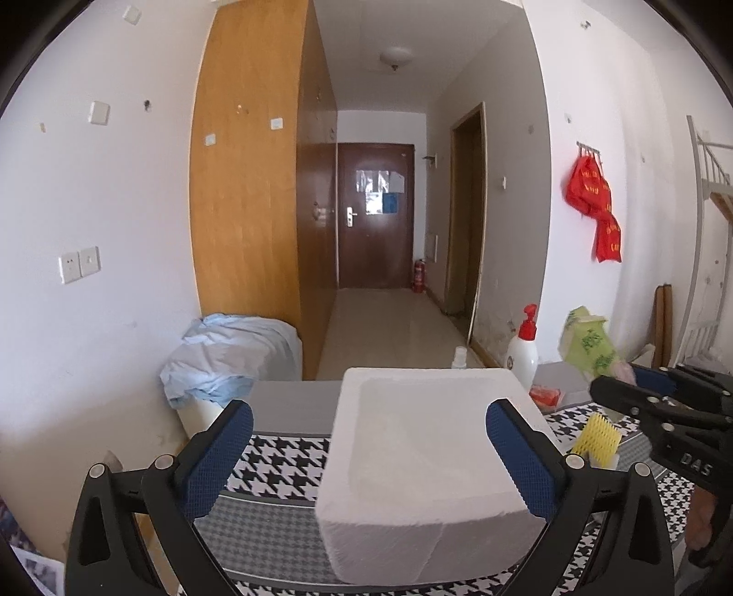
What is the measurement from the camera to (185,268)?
119.7cm

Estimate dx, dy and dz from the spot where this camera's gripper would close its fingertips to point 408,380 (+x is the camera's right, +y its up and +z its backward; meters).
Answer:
(0.040, -0.026, -0.144)

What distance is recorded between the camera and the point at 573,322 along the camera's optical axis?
0.513 feet

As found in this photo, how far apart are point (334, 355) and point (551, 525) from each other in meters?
2.181

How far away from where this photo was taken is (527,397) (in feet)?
0.757

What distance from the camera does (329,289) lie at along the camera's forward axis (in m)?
2.753

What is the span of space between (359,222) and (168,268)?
292.6 cm

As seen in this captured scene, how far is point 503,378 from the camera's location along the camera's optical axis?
26.5cm

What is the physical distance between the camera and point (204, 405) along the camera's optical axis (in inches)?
38.47

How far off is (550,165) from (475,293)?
130.3cm

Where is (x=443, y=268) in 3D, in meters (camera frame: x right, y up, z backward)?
(0.818, 0.552, -2.999)

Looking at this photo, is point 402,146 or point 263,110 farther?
point 402,146

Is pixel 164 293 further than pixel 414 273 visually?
No

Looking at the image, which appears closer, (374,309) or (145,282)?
(145,282)

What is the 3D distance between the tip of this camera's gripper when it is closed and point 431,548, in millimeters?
124

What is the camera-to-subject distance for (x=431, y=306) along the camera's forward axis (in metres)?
3.309

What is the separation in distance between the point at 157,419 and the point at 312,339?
1.075 m

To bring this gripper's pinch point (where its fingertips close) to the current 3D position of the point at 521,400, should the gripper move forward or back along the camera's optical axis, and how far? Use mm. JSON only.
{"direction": "forward", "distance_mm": 98}

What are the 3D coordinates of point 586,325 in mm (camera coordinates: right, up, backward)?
(144, -4, -146)

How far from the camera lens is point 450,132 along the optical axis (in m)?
2.382

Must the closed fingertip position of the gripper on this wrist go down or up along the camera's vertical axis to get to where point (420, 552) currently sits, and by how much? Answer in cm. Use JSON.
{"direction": "down", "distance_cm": 12.4}

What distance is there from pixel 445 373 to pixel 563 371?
47.2 centimetres

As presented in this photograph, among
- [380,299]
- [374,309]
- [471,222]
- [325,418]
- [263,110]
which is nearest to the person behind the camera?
[325,418]

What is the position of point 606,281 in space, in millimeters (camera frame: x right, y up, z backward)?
(1486, 237, -1290)

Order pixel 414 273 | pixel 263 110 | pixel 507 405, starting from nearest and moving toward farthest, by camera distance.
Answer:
pixel 507 405 → pixel 263 110 → pixel 414 273

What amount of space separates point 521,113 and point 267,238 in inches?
65.14

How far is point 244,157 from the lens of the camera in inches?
43.49
